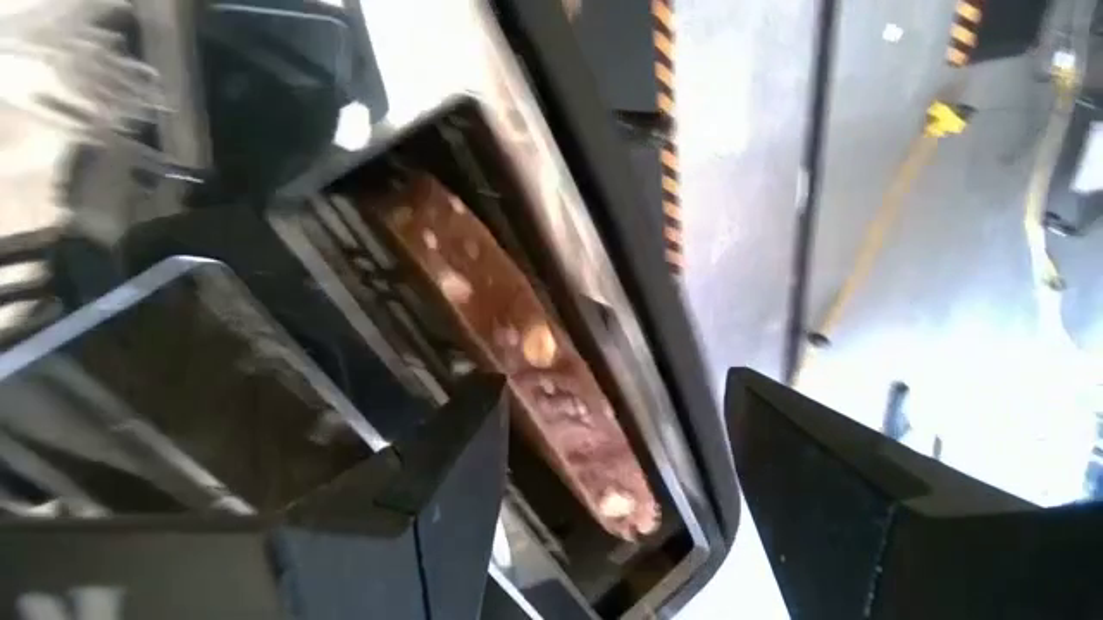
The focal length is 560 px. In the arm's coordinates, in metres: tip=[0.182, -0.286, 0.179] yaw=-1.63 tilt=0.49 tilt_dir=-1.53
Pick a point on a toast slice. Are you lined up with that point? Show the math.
Toast slice: pixel (516, 388)
Where the gripper would land: (585, 386)
Error right in the image ≈ -0.015 m
Error up in the image ≈ 0.002 m
Image right, in the arm's axes = (cos(yaw), sin(yaw)) = (cos(-1.63), sin(-1.63)) = (-0.059, -0.998)
Image up, in the arm's axes = (-sin(yaw), cos(yaw)) = (0.998, -0.059)
Move = error right · image right + error up · image up = -0.015 · (-0.059, -0.998) + 0.002 · (0.998, -0.059) = (0.003, 0.015) m
New position = tip + move = (0.182, -0.286) + (0.003, 0.015) = (0.185, -0.271) m
Distance to move = √(0.003² + 0.015²) = 0.015 m
Lined up (within 0.02 m)? 0.015 < 0.02, so yes
